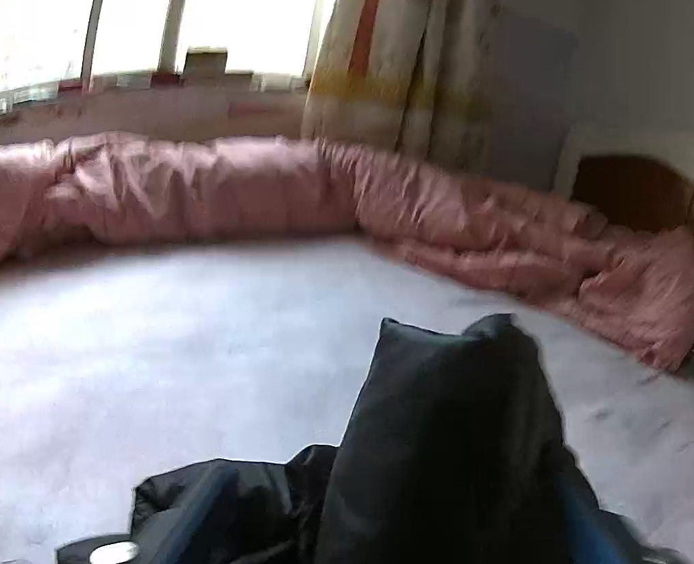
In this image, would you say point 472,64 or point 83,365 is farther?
point 472,64

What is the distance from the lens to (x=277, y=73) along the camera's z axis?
110.4 centimetres

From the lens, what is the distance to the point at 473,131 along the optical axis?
1195mm

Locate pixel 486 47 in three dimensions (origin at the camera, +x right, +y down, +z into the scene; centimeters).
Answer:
(39.3, -73.0, 108.4)

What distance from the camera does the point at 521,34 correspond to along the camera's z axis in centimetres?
119.5

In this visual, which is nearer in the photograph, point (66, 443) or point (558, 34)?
point (66, 443)

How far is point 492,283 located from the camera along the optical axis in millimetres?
763

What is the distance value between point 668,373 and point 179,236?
0.981 meters

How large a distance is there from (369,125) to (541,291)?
634 millimetres

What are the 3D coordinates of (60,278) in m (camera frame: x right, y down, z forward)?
(-0.516, -0.030, 0.631)

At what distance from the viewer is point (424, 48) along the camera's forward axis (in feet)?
3.292

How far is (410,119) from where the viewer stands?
3.569 feet

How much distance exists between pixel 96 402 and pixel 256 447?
185 mm

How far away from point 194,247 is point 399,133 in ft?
2.075

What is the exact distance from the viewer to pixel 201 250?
813mm

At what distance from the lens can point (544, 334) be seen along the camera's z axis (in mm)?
631

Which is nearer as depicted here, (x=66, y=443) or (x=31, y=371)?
(x=66, y=443)

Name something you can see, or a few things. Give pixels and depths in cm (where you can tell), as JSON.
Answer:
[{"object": "jacket", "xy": [444, 444]}, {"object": "rumpled pink duvet", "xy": [320, 197], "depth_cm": 94.5}]
